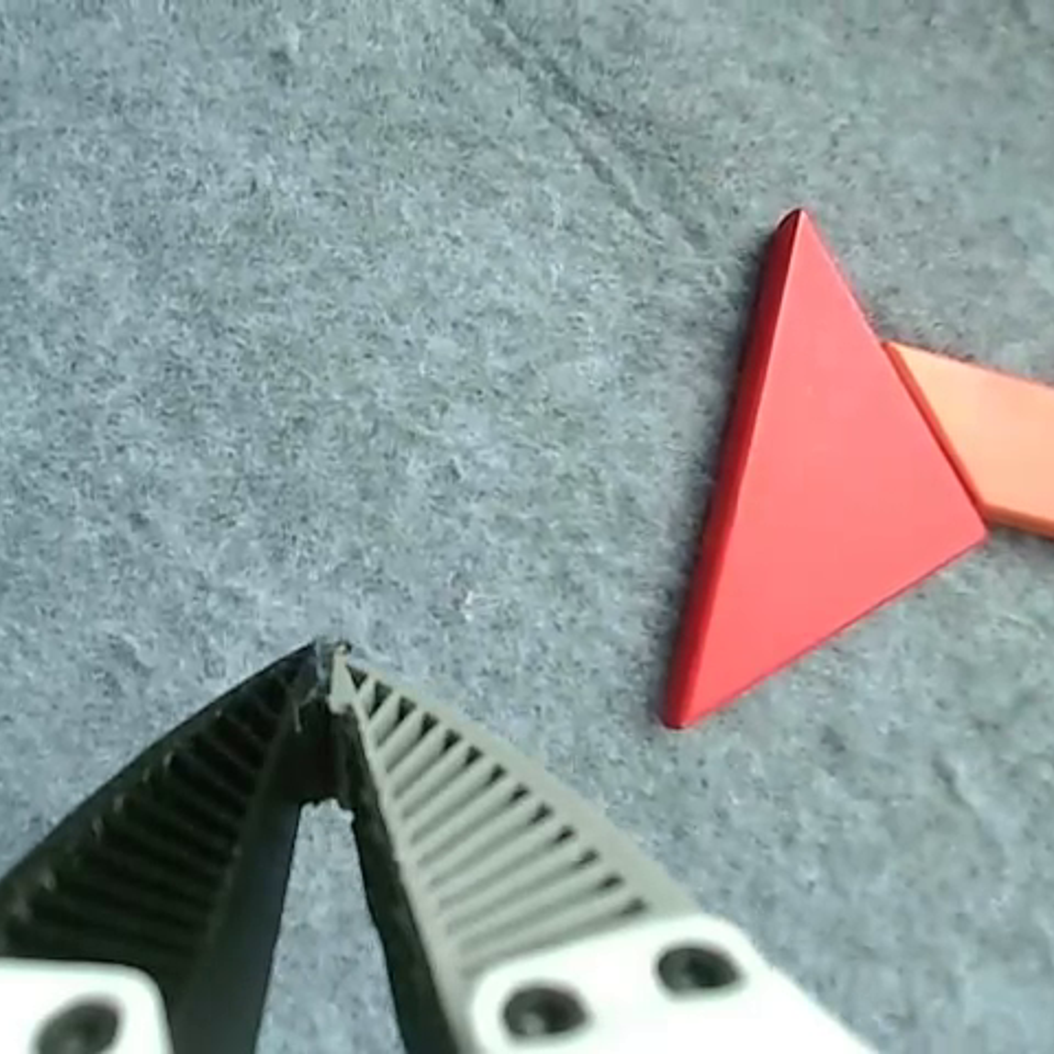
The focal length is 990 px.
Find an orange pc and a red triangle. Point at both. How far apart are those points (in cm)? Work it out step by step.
Orange pc: pixel (1000, 440), depth ≈ 17.7 cm
Red triangle: pixel (815, 484), depth ≈ 17.2 cm
Offset in the image plane ≈ 3.6 cm
Depth offset = 17.7 - 17.2 = 0.5 cm
Total distance = √(offset in the image plane² + depth offset²) = √(3.6² + 0.5²) = 3.6 cm
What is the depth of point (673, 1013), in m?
0.073
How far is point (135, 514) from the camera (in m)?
0.167
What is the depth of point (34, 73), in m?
0.174
